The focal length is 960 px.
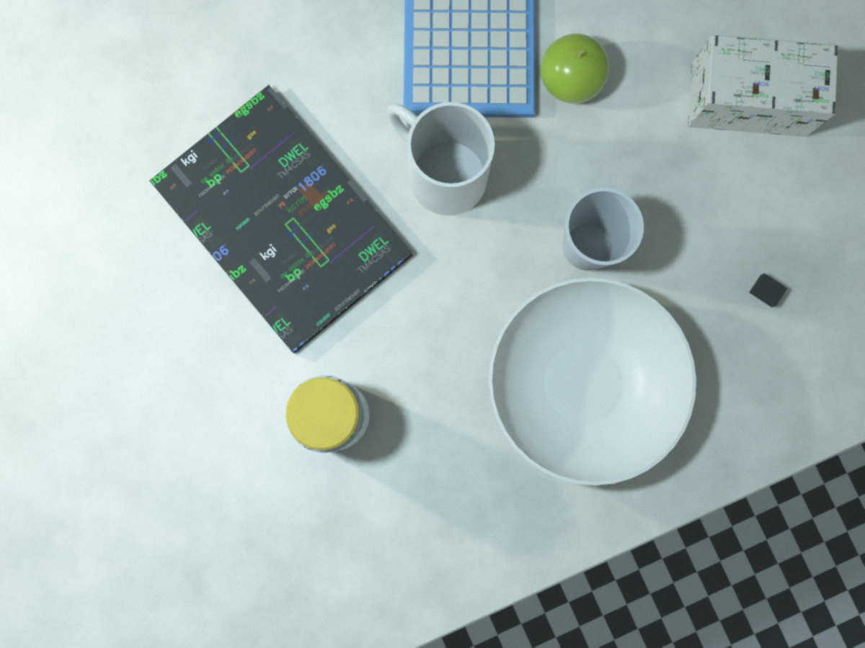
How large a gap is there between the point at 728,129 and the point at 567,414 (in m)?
0.326

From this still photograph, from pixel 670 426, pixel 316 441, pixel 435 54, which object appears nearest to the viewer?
pixel 316 441

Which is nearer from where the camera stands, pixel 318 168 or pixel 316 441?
pixel 316 441

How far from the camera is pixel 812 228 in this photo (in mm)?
942

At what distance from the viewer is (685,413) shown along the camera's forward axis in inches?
34.31

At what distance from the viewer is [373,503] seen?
911mm

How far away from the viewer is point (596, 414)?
3.009 ft

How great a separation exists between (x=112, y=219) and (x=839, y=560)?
1515mm

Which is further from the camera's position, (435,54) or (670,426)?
(435,54)

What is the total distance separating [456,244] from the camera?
0.939 metres

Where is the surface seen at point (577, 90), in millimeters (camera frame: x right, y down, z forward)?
(137, -222, 907)

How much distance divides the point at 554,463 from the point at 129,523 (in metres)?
0.406

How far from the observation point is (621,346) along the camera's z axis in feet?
3.026

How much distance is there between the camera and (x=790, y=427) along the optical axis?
92.0 cm

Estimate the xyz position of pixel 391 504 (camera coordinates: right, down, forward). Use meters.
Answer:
(-0.039, 0.172, 0.911)

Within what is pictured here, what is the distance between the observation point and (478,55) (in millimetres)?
942

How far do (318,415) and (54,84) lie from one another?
1.475 feet
